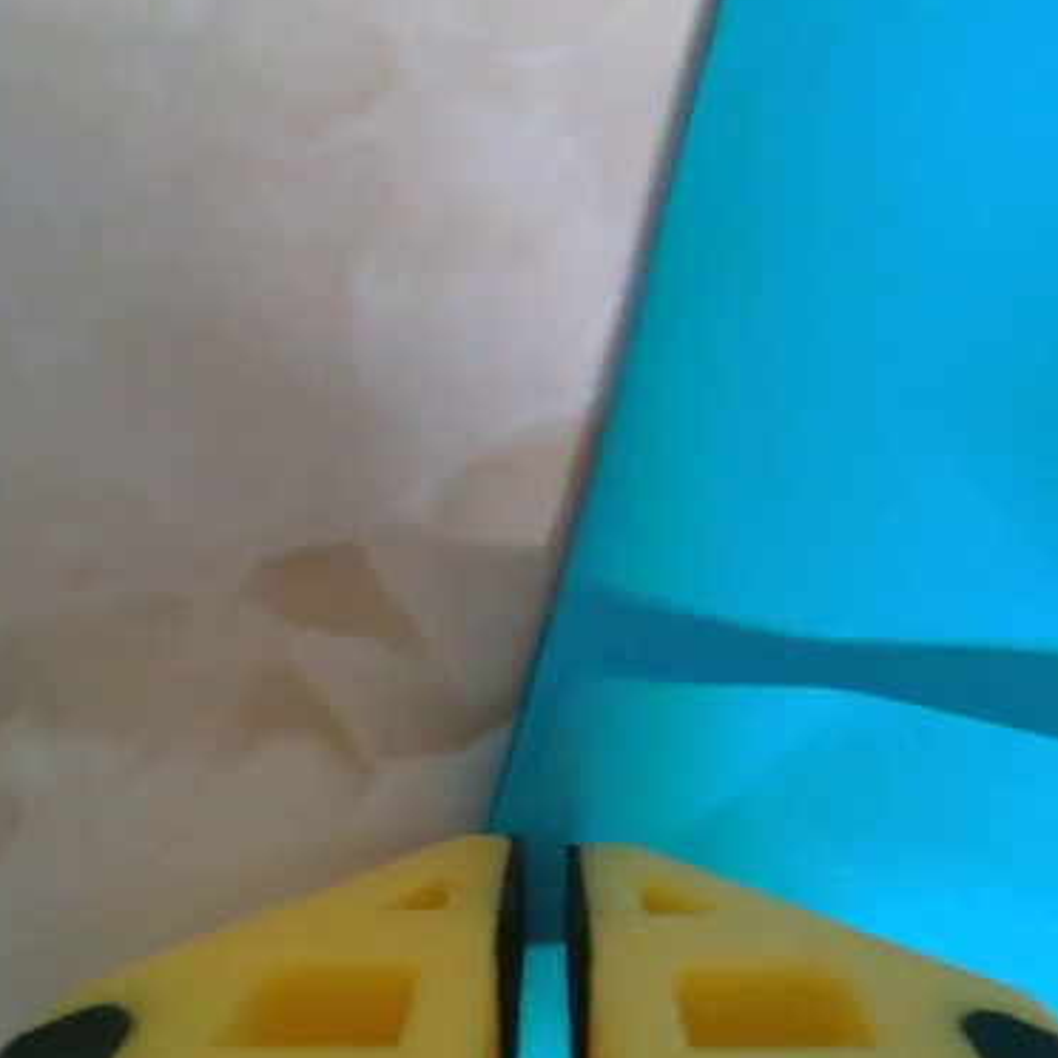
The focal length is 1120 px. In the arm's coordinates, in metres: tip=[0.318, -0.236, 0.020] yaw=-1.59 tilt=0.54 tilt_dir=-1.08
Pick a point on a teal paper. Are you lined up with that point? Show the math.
Teal paper: pixel (1048, 328)
Spot straight below the gripper: (510, 856)
Offset right in the image ~ 0.060 m
Offset up in the image ~ 0.045 m
Image right, in the arm's axes = (cos(yaw), sin(yaw)) = (cos(-1.59), sin(-1.59)) = (-0.019, -1.000)
Image up, in the arm's axes = (-sin(yaw), cos(yaw)) = (1.000, -0.019)
Move = offset right * image right + offset up * image up = 0.060 * (-0.019, -1.000) + 0.045 * (1.000, -0.019) = (0.044, -0.061) m
New position = tip + move = (0.318, -0.236) + (0.044, -0.061) = (0.362, -0.297) m
Distance to move = sqrt(0.044**2 + (-0.061)**2) = 0.075 m
Lined up (within 0.02 m)? 0.075 >= 0.02, so no
